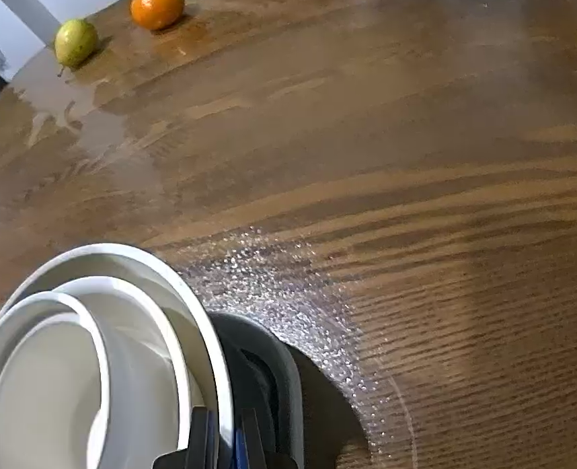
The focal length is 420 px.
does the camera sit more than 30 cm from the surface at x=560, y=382 nope
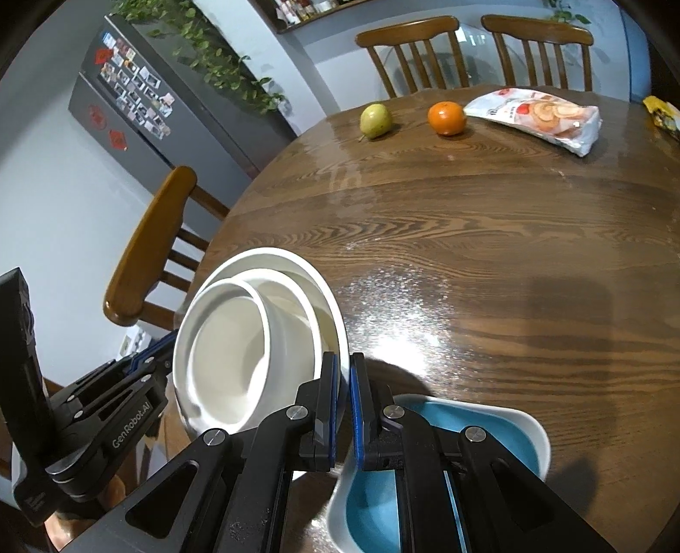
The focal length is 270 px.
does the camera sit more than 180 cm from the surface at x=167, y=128 nope
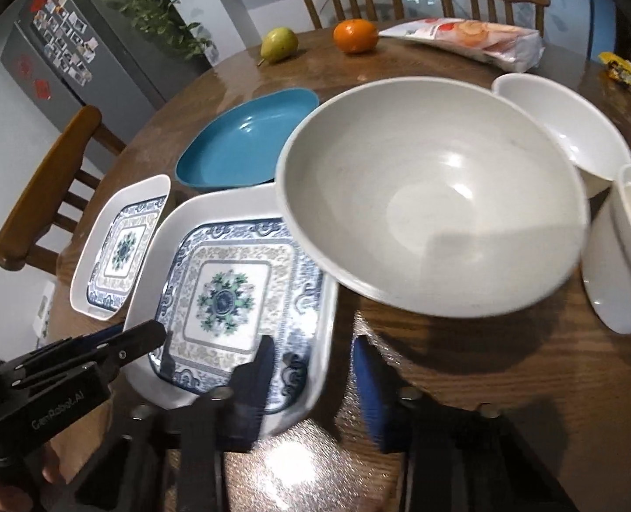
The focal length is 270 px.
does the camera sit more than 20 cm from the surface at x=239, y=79 yep
